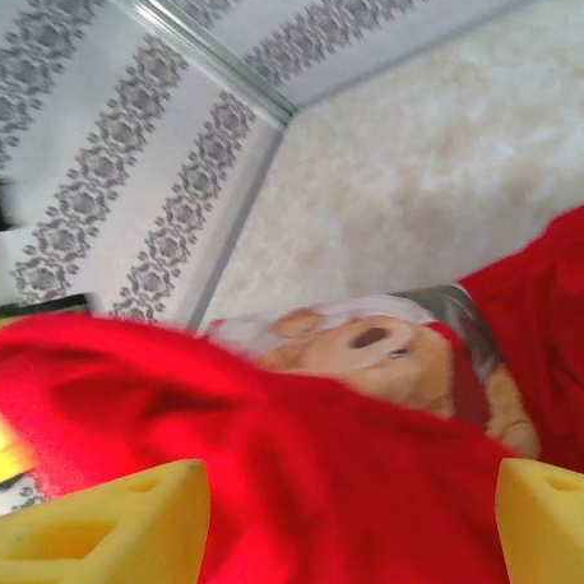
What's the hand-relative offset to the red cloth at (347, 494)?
1 mm left, 27 mm down and 22 mm forward in the hand's frame.
